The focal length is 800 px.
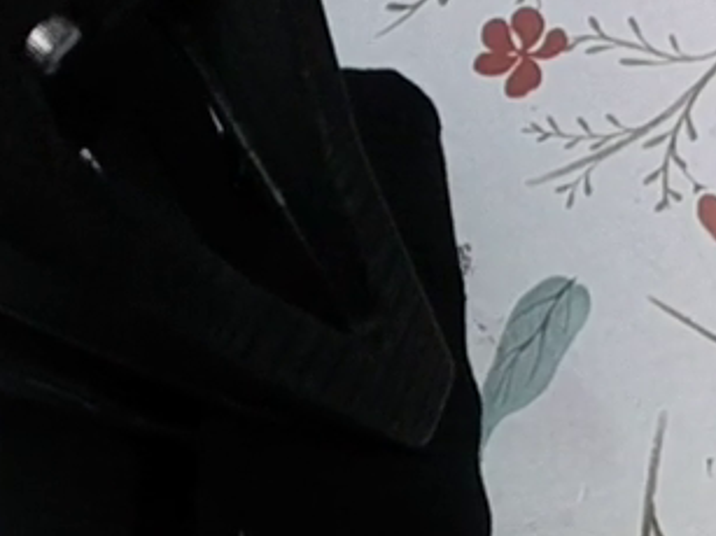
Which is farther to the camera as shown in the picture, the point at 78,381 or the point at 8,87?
the point at 78,381

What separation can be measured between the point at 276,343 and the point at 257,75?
3.1cm

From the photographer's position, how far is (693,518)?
0.107 m

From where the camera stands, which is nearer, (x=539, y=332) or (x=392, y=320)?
(x=392, y=320)

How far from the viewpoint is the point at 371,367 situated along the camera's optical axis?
95mm

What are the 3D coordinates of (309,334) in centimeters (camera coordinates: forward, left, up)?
(8.7, 0.5, -0.7)

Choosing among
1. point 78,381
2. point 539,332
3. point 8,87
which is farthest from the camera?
point 539,332

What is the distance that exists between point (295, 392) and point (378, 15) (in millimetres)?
99

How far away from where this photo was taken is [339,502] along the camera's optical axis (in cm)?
9.5

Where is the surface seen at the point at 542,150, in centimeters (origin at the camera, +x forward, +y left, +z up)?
(13.5, -3.2, 2.1)

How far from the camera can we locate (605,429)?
0.117m

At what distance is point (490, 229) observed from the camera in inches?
5.30

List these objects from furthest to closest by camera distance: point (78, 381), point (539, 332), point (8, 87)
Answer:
point (539, 332)
point (78, 381)
point (8, 87)

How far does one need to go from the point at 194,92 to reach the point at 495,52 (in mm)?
71

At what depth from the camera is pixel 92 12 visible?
2.65 inches

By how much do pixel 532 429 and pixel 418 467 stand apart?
27mm

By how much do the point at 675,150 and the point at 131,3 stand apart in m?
0.093

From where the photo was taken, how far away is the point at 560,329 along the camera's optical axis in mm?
124

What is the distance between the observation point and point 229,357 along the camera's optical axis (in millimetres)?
78

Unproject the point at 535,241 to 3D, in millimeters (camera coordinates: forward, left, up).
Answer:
(131, -30, 4)

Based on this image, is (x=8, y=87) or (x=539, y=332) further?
(x=539, y=332)

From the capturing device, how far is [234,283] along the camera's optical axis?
3.12 inches

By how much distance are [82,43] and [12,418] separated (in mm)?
80
